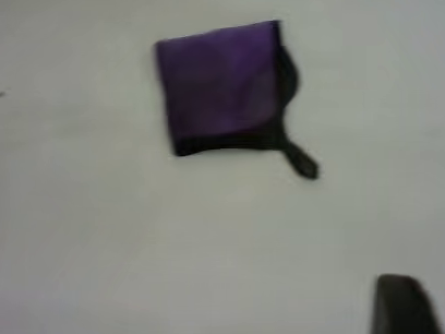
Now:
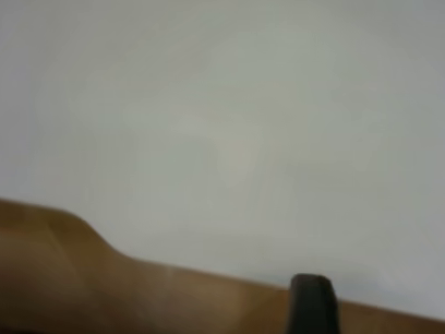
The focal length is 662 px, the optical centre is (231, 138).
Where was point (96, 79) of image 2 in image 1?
[33, 253]
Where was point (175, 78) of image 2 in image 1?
[115, 246]
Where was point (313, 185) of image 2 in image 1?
out of view
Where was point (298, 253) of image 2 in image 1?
out of view
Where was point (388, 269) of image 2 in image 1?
out of view
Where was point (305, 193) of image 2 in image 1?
out of view
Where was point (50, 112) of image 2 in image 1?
out of view
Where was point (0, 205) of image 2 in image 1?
out of view
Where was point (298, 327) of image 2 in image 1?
on the gripper
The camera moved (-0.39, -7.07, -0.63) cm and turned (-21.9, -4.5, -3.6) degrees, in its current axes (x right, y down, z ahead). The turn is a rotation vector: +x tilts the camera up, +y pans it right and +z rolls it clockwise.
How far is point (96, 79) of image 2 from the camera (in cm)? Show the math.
Match in image 1: (33, 253)
Lens distortion: small
With the camera's turn undone = (33, 253) rotated by (21.9, 4.5, 3.6) degrees = (88, -14)
Shift in y = -14 - 79 = -93 px
Pixels from centre = -14 - 138 = -152 px
Depth = (focal length · move down - pixels from centre · move ahead) / shift = (662 · (-7.07) - (-152) · (-0.63)) / (-93) = (-4680.34 - 95.76) / (-93) = -4776.1 / (-93) = 51.4 cm
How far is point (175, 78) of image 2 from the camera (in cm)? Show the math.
Match in image 1: (115, 246)
Lens distortion: small
With the camera's turn undone = (115, 246) rotated by (21.9, 4.5, 3.6) degrees = (169, -16)
Shift in y = -16 - 78 = -94 px
Pixels from centre = -16 - 138 = -154 px
Depth = (focal length · move down - pixels from centre · move ahead) / shift = (662 · (-7.07) - (-154) · (-0.63)) / (-94) = (-4680.34 - 97.02) / (-94) = -4777.36 / (-94) = 50.8 cm
